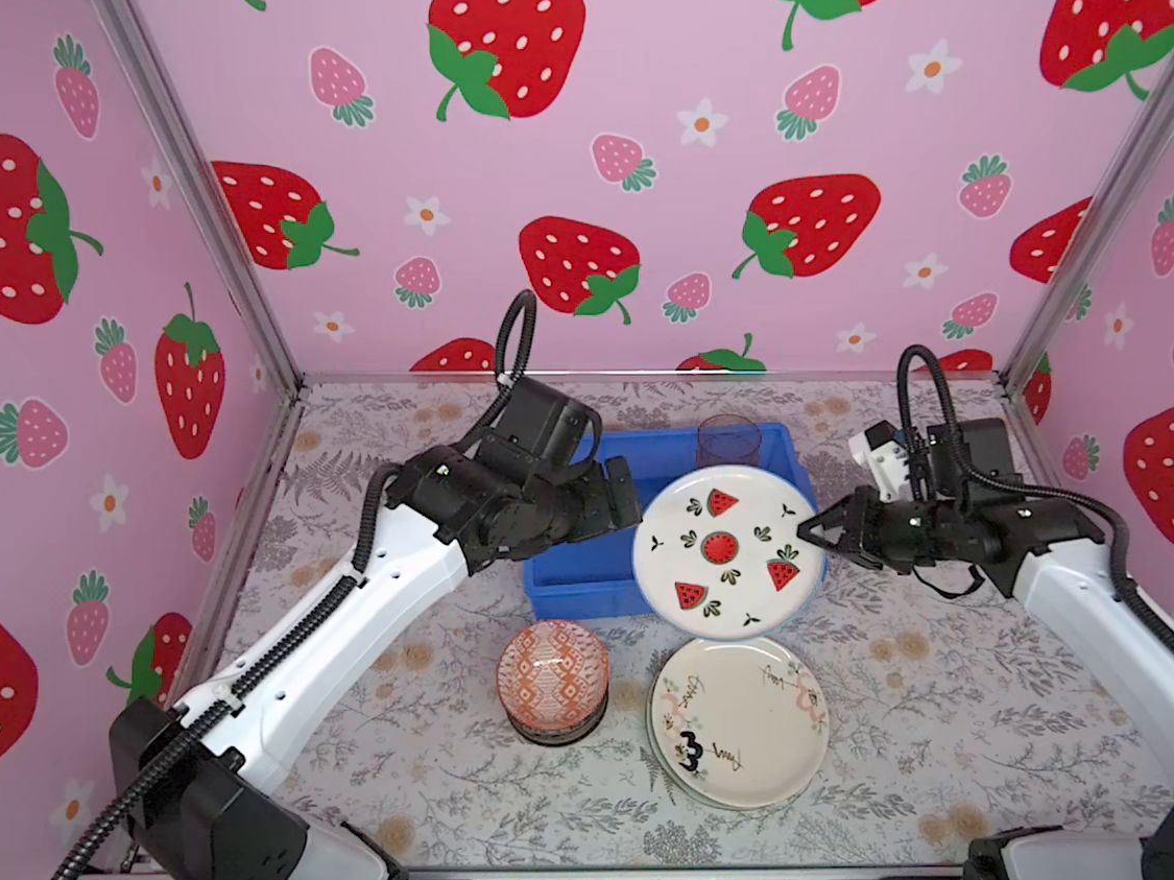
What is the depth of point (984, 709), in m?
0.898
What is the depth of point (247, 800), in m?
0.402
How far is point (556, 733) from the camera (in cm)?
78.7
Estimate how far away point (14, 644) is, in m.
0.702
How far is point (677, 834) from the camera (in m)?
0.811
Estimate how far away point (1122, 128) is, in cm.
95.8
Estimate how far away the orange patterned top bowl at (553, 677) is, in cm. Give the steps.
True size ~ 11.8 cm
Endpoints: (513, 717), (593, 637)
Size in pixels = sqrt((593 - 513)**2 + (717 - 637)**2) = 113 px
Focal length ~ 760 px
Distance = focal length * true size / size in pixels = 760 * 11.8 / 113 = 79.4 cm
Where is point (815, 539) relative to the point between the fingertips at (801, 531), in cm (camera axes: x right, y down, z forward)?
0.7, 0.5, -2.8
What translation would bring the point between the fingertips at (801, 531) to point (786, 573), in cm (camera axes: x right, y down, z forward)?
-2.2, 4.2, -2.1
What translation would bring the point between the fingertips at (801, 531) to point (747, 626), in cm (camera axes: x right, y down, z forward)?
-6.6, 9.2, -4.4
